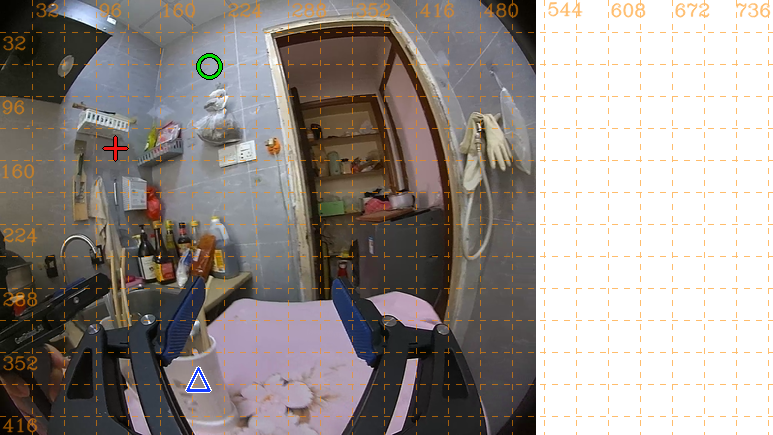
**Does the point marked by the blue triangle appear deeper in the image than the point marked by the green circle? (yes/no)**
no

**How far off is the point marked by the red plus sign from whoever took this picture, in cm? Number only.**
76.0

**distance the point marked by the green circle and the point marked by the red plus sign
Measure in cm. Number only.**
65.1

